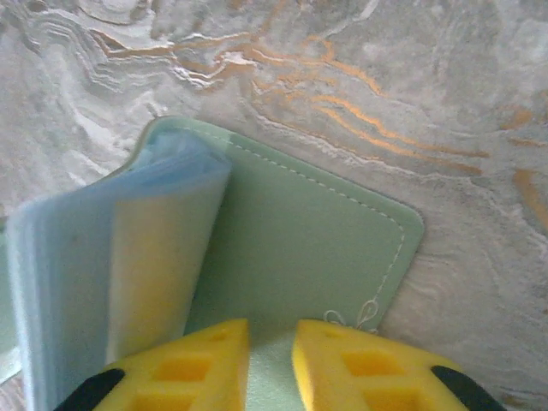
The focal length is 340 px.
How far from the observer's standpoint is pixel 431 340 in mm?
80

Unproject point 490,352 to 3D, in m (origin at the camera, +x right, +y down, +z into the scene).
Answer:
(0.048, 0.033, 0.074)

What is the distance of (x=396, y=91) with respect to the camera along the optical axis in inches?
3.08

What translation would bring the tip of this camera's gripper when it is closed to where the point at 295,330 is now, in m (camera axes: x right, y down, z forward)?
(0.005, 0.000, 0.001)

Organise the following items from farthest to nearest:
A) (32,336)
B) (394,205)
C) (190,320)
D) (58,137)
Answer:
(58,137), (190,320), (394,205), (32,336)

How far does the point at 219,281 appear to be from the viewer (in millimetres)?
103

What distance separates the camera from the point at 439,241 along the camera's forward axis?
7.7cm

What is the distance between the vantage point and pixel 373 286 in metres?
0.09

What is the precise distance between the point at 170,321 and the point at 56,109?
0.11 meters

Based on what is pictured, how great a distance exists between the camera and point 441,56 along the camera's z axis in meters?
0.07

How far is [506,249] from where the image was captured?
71 mm

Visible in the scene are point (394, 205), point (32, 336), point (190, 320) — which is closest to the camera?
point (32, 336)

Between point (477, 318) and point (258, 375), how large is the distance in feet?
0.21

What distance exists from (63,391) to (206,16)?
104mm

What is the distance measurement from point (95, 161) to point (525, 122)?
5.54 inches

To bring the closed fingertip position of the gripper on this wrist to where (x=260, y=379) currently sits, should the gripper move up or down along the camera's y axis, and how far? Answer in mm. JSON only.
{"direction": "down", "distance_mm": 17}

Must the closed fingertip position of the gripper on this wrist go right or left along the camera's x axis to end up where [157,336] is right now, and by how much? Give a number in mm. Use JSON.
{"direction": "left", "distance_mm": 32}

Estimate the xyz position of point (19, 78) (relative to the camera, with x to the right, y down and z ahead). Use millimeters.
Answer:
(-120, -60, 155)

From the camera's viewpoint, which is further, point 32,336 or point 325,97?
point 325,97

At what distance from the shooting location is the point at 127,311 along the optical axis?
0.07 m

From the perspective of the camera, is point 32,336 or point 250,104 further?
point 250,104

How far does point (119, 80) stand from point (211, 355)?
10.4 centimetres

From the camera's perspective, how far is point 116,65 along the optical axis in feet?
0.40

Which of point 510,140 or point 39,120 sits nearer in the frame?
point 510,140

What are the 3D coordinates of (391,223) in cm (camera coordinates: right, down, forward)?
(2.8, 0.4, 8.2)

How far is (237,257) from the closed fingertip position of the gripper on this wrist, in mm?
24

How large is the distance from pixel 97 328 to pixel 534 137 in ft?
0.32
